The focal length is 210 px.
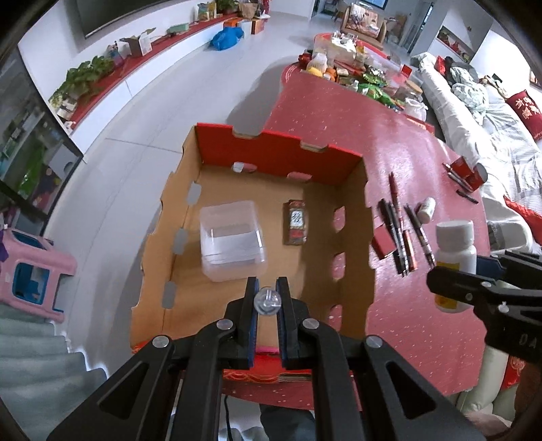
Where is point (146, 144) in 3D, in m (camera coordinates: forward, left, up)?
(1.000, 0.690, 0.513)

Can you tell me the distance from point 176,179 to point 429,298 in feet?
1.573

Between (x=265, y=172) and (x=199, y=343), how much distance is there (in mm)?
304

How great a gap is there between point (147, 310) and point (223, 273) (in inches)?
4.06

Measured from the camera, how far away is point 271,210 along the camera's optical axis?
0.315 meters

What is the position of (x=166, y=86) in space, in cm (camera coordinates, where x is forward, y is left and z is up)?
(119.0, 75.4, 111.9)

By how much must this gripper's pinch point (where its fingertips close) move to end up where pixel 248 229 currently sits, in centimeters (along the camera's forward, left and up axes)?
(10.6, 1.7, 3.7)

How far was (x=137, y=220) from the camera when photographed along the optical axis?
0.859 meters

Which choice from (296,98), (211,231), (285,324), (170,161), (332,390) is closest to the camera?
(332,390)

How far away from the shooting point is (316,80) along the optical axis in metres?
0.484

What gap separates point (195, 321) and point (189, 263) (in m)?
0.081

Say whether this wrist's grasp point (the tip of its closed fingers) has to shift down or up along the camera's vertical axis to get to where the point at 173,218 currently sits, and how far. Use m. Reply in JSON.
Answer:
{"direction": "up", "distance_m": 0.052}

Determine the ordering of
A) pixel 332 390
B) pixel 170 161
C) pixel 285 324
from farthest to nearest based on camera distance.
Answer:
pixel 170 161, pixel 285 324, pixel 332 390

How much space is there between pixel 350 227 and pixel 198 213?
228 mm

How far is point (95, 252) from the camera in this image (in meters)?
0.775

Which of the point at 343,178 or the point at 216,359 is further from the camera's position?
the point at 343,178

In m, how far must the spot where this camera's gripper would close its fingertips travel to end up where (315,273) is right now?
0.179

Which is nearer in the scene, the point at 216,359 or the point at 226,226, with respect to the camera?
the point at 216,359

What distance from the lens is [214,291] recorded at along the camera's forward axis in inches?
10.54

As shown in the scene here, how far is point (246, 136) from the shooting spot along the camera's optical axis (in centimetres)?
27.1

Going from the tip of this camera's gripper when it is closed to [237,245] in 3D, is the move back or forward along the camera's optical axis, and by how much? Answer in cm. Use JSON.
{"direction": "forward", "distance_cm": 10.3}

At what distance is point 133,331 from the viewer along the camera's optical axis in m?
0.162

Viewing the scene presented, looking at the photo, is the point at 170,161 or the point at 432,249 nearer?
the point at 432,249

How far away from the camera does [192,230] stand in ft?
0.962

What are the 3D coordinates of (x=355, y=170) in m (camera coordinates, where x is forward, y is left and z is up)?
(0.291, -0.141, 0.095)

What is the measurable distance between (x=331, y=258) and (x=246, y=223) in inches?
5.75

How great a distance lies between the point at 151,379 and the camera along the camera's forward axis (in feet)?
0.157
